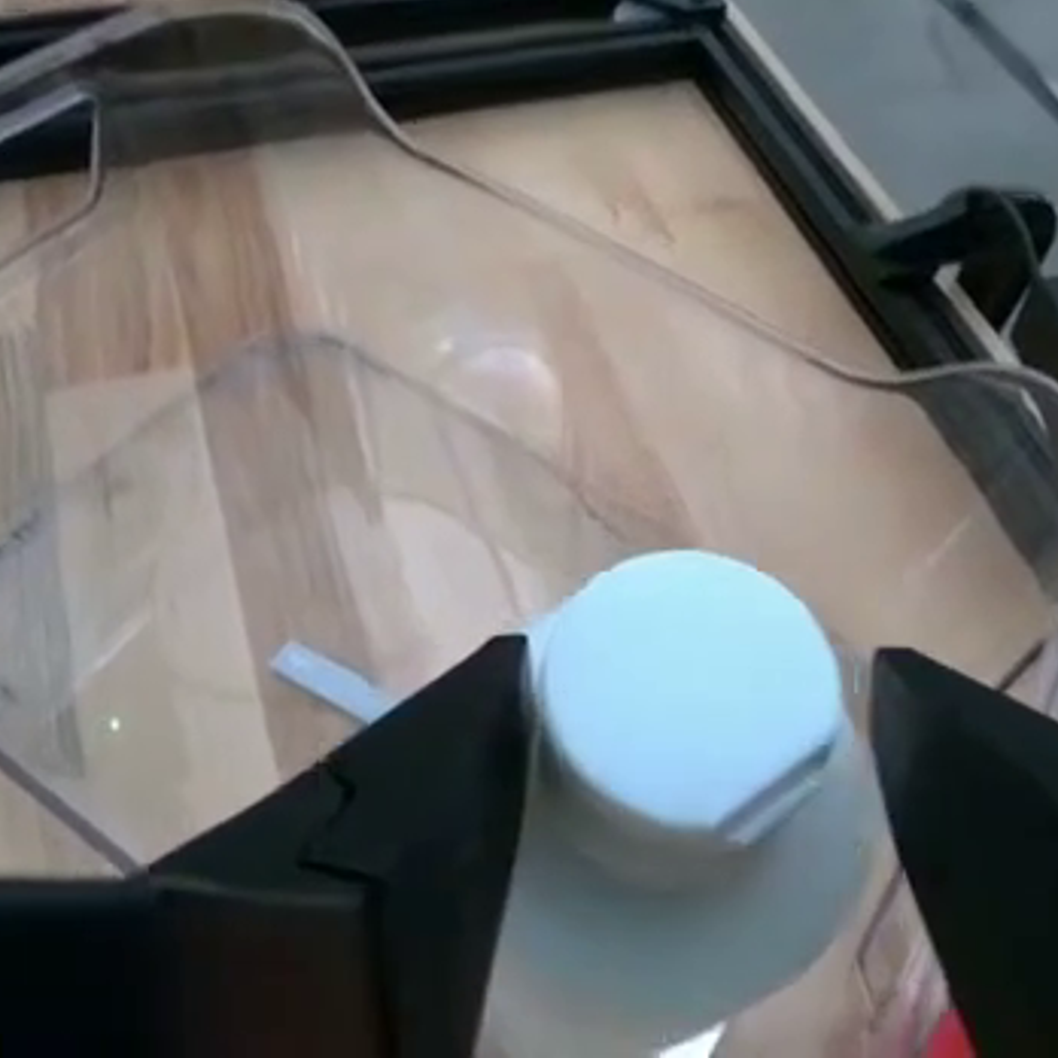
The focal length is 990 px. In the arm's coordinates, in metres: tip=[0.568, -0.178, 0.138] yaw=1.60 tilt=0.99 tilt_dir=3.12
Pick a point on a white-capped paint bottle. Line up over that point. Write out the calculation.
White-capped paint bottle: at (688, 725)
Where the gripper would land: (707, 683)
Offset right in the image ≈ -0.005 m
Offset up in the image ≈ -0.013 m
Image right, in the arm's axes = (cos(yaw), sin(yaw)) = (cos(1.60), sin(1.60)) = (-0.029, 1.000)
Image up, in the arm's axes = (-sin(yaw), cos(yaw)) = (-1.000, -0.029)
Move = offset right · image right + offset up · image up = -0.005 · (-0.029, 1.000) + (-0.013) · (-1.000, -0.029) = (0.013, -0.005) m
Goal = tip + move = (0.568, -0.178) + (0.013, -0.005) = (0.581, -0.183) m
Distance to move = √(0.013² + (-0.005)²) = 0.014 m
Lined up before the move (within 0.02 m)? 0.014 < 0.02, so yes
